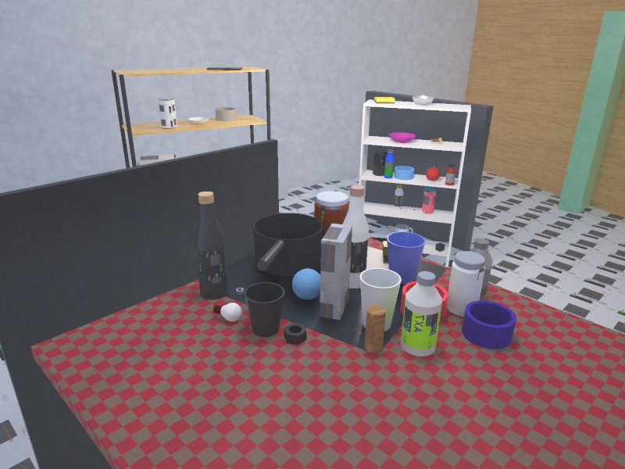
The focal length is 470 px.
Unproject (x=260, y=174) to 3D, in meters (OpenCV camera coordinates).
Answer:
(-0.165, -0.190, 1.499)

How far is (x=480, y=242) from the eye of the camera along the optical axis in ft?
3.232

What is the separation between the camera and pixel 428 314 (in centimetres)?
81.9

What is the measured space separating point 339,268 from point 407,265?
22.6 centimetres

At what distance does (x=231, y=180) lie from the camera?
1424 mm

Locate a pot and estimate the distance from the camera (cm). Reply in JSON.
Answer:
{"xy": [291, 249], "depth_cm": 108.9}

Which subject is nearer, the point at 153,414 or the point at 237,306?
the point at 153,414

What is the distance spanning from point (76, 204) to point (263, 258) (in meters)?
0.512

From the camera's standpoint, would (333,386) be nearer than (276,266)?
Yes

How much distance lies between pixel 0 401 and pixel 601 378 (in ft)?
6.561

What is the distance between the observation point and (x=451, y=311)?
0.974 metres

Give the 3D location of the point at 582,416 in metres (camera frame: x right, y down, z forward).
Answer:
(0.416, 0.280, 0.728)

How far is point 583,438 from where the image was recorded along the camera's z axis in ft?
2.260

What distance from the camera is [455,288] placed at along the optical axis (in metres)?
0.951

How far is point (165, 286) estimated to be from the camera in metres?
1.366

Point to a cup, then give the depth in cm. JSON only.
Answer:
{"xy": [380, 293], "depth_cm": 87.2}

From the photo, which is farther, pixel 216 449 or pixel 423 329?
pixel 423 329

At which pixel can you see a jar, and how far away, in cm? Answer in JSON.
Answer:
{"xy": [465, 281], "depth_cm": 93.3}

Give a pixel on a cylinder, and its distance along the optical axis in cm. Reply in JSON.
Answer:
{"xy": [374, 328], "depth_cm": 83.8}

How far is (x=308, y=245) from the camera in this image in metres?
1.104

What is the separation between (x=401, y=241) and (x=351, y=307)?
0.226 meters
